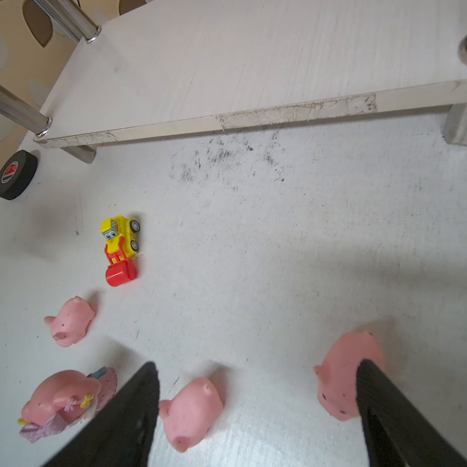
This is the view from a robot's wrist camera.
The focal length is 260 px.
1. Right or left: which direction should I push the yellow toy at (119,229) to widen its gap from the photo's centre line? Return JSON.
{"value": "left"}
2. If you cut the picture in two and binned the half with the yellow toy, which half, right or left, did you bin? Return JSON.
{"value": "left"}
